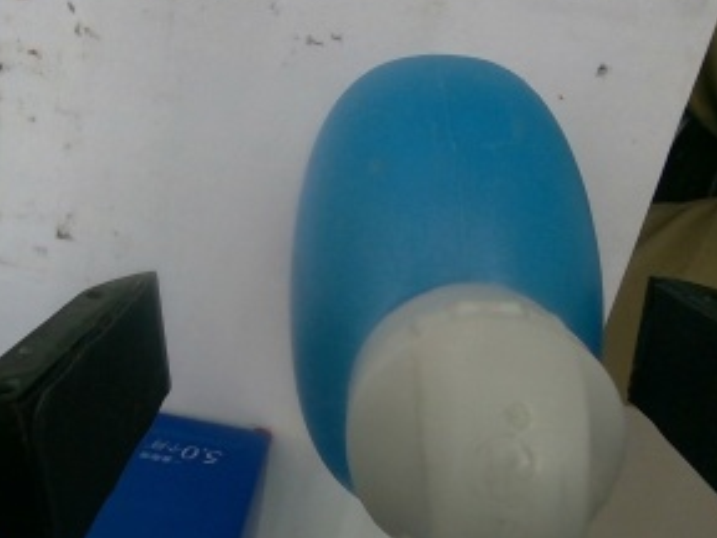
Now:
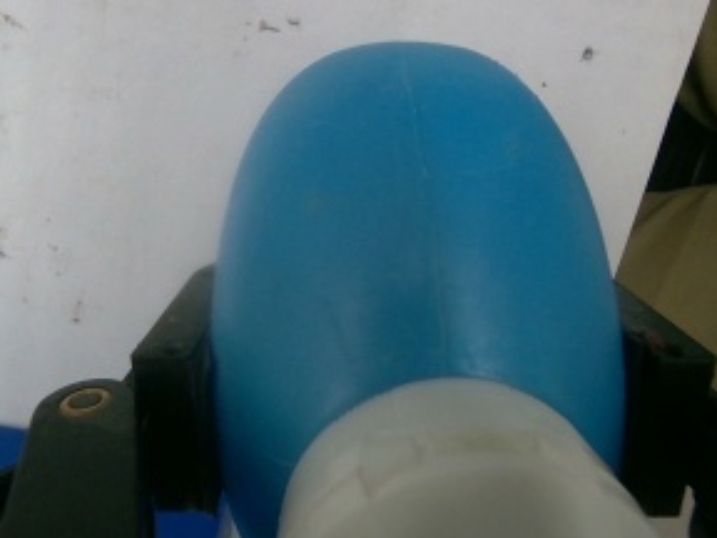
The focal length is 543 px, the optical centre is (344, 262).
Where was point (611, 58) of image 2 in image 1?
[624, 74]
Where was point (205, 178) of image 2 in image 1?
[252, 174]
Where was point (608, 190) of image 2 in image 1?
[618, 194]
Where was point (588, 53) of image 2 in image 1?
[603, 69]
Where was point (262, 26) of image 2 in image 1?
[309, 40]
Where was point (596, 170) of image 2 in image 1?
[608, 176]
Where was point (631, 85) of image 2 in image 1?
[642, 99]
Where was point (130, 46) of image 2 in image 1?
[192, 55]
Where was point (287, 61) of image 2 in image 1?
[330, 71]
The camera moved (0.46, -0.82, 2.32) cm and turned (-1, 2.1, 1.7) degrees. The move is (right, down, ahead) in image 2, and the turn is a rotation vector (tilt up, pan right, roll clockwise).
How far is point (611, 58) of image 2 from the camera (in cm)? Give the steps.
Same point in image 1: (624, 74)
Lens distortion: small
Corrected for the turn = (624, 74) rotated by (1, -2.1, -1.7) degrees = (595, 59)
Shift in x = 595 - 611 = -16 px
Pixels from centre = 595 - 344 = 251 px
Depth = (focal length · move right - pixels from centre · move ahead) / shift = (543 · 0.46 - 251 · 2.32) / (-16) = (249.78 - 582.32) / (-16) = -332.54 / (-16) = 20.8 cm
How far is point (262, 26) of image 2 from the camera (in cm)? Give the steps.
Same point in image 1: (309, 40)
Lens distortion: small
Corrected for the turn = (309, 40) rotated by (1, -2.1, -1.7) degrees = (282, 30)
Shift in x = 282 - 262 = 20 px
Pixels from centre = 282 - 344 = -62 px
Depth = (focal length · move right - pixels from centre · move ahead) / shift = (543 · 0.46 - (-62) · 2.32) / 20 = (249.78 - (-143.84)) / 20 = 393.62 / 20 = 19.7 cm
